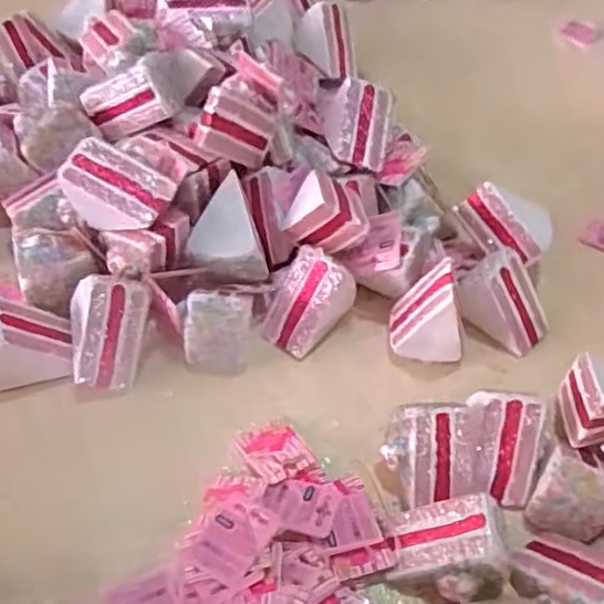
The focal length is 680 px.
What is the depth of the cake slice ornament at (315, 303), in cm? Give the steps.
Endpoints: (339, 263), (269, 342)
Real span ≈ 9.6 cm
Span in pixels = √((339 − 269)² + (342 − 263)²) = 106 px
Distance = focal length × real span ÷ span in pixels = 680 × 9.6 ÷ 106 = 61.6 cm
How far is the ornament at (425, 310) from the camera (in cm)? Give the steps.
Endpoints: (445, 257), (444, 364)
Real span ≈ 9.6 cm
Span in pixels = √((445 − 444)² + (364 − 257)²) = 107 px
Distance = focal length × real span ÷ span in pixels = 680 × 9.6 ÷ 107 = 61.0 cm
